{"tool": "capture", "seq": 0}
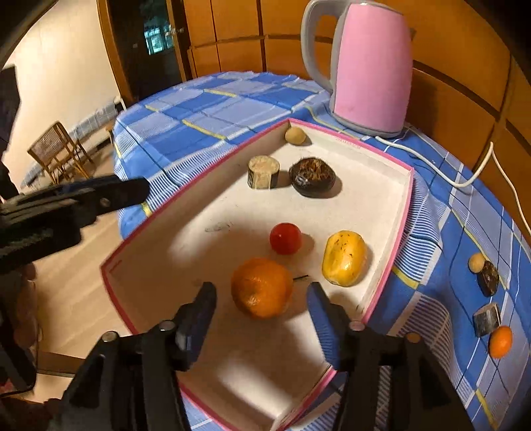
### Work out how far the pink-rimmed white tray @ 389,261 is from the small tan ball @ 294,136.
The straight-line distance between the pink-rimmed white tray @ 389,261 and the small tan ball @ 294,136 is 0.201 m.

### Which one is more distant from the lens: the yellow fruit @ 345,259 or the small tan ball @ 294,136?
Ranking the yellow fruit @ 345,259 and the small tan ball @ 294,136 by depth, the farther comes out as the small tan ball.

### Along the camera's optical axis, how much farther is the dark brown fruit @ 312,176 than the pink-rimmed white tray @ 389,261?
Subtracting the depth of the pink-rimmed white tray @ 389,261 from that of the dark brown fruit @ 312,176 gives 0.059 m.

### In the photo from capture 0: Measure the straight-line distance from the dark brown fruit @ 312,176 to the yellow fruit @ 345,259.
The distance from the dark brown fruit @ 312,176 to the yellow fruit @ 345,259 is 0.091 m.

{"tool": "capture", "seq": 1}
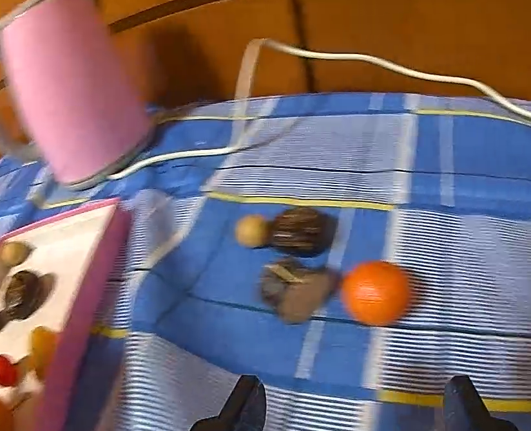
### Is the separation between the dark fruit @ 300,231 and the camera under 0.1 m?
no

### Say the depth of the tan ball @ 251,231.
The z-distance from the camera to the tan ball @ 251,231 is 0.291 m.

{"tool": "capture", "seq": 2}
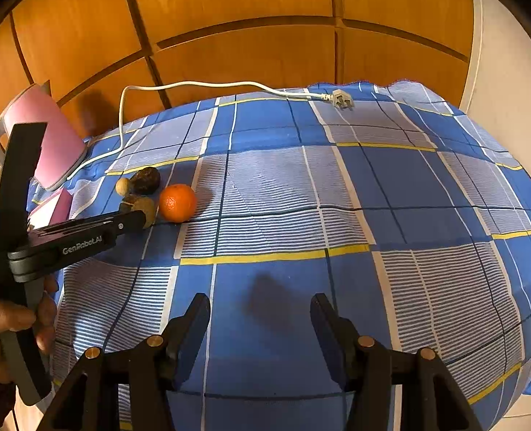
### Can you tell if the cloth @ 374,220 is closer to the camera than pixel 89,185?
yes

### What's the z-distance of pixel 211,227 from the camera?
The camera is separated from pixel 211,227 by 0.210 m.

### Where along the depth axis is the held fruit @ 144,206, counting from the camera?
The distance between the lens and the held fruit @ 144,206 is 0.206 m.

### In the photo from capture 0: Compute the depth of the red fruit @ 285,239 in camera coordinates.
The red fruit @ 285,239 has a depth from the camera of 0.156 m.

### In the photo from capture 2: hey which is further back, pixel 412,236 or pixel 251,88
Comparing pixel 251,88 and pixel 412,236, the more distant object is pixel 251,88.

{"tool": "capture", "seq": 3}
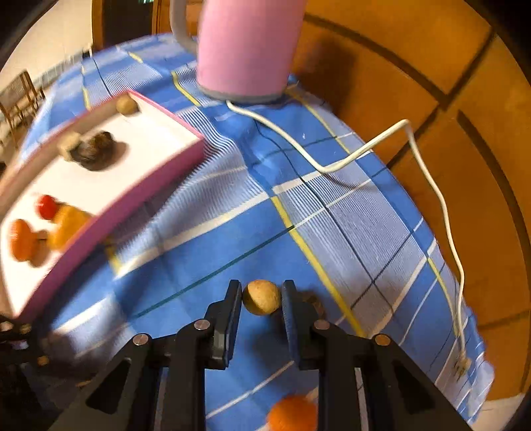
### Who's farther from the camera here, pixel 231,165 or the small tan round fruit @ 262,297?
Measured from the camera, the farther of pixel 231,165 and the small tan round fruit @ 262,297 is pixel 231,165.

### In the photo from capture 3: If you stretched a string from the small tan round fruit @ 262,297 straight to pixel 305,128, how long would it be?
The estimated distance from pixel 305,128 to the small tan round fruit @ 262,297 is 0.237 m.

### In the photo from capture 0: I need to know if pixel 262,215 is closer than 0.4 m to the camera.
yes

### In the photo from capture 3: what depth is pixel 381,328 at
Looking through the camera, pixel 381,328 is about 0.165 m away.

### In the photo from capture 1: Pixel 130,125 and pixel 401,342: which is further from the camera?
Checking pixel 130,125 against pixel 401,342, the farther from the camera turns out to be pixel 130,125.

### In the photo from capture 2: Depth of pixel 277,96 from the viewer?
The camera is separated from pixel 277,96 by 0.378 m.

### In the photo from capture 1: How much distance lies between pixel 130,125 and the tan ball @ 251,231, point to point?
As the crow flies, pixel 130,125 to the tan ball @ 251,231 is 0.264 m.

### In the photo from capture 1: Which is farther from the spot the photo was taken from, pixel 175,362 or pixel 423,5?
Of pixel 175,362 and pixel 423,5, the more distant from the viewpoint is pixel 423,5.

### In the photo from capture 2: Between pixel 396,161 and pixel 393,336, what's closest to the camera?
Between pixel 396,161 and pixel 393,336, the one closer to the camera is pixel 393,336.

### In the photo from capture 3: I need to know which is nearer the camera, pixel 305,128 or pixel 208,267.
Looking at pixel 305,128 and pixel 208,267, what sits nearer the lens is pixel 208,267.

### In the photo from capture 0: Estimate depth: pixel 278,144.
Measured from the camera, pixel 278,144 is 0.266 m away.

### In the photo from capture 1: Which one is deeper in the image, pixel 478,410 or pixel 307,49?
Of pixel 307,49 and pixel 478,410, the more remote from the camera is pixel 307,49.

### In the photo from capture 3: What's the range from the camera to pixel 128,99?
The scene depth at pixel 128,99 is 0.191 m.

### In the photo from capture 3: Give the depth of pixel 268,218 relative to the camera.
The depth of pixel 268,218 is 0.183 m.

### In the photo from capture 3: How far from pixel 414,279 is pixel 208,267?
Between pixel 208,267 and pixel 414,279, the distance is 0.239 m.

